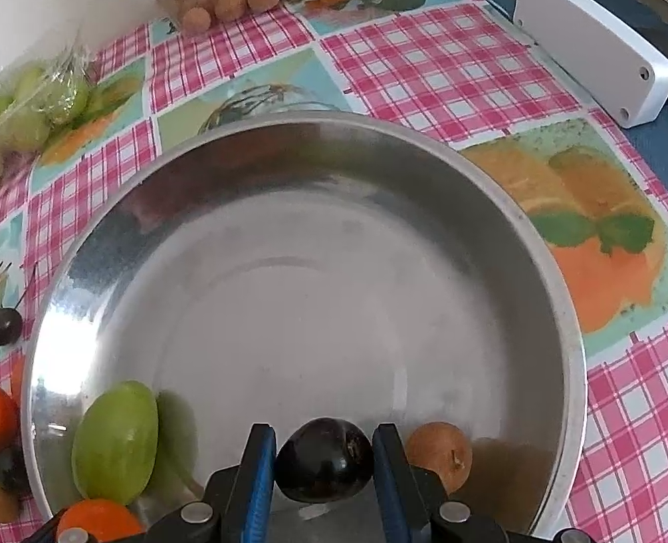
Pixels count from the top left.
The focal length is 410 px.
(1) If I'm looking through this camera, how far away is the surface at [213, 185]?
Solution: Somewhere near 197 millimetres.
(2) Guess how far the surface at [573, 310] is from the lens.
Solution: 120 millimetres, roughly.
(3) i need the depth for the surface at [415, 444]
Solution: I'd say 125 millimetres.
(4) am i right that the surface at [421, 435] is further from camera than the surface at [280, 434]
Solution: no
